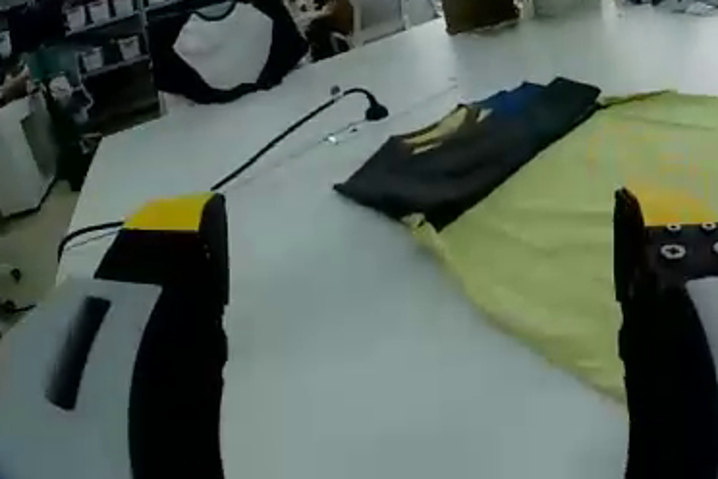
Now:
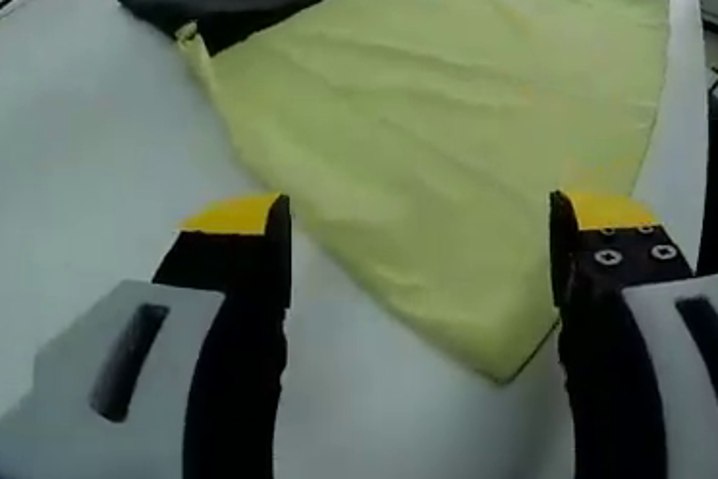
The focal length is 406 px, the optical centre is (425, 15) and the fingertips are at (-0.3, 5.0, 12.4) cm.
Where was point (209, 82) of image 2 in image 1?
[443, 254]
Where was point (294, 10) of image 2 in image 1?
[493, 186]
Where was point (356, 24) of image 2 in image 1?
[545, 191]
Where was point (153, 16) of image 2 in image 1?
[379, 205]
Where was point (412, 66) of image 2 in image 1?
[594, 221]
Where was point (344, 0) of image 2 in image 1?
[531, 170]
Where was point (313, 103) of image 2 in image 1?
[527, 263]
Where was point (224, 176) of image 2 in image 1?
[480, 336]
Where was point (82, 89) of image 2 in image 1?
[328, 269]
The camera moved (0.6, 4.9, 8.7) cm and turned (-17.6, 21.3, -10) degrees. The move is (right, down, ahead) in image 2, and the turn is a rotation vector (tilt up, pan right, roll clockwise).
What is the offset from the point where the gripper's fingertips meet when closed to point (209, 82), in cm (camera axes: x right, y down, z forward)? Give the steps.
Match in image 1: (443, 254)
Lens distortion: too large to triangulate
Depth ≈ 20.1 cm
Right of the camera ≈ -12.0 cm
Down from the camera ≈ 3.7 cm
From the fingertips = (right, down, depth) - fingertips = (-12.0, 3.7, 20.1) - (-0.3, 5.0, 12.4) = (-11.7, -1.3, 7.7) cm
Would closing now pinch that exact spot? no
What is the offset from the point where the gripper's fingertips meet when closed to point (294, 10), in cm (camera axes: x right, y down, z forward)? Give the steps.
Match in image 1: (493, 186)
Lens distortion: too large to triangulate
Depth ≈ 29.6 cm
Right of the camera ≈ -9.9 cm
Down from the camera ≈ -0.4 cm
From the fingertips = (right, down, depth) - fingertips = (-9.9, -0.4, 29.6) - (-0.3, 5.0, 12.4) = (-9.6, -5.4, 17.2) cm
Would closing now pinch that exact spot? no
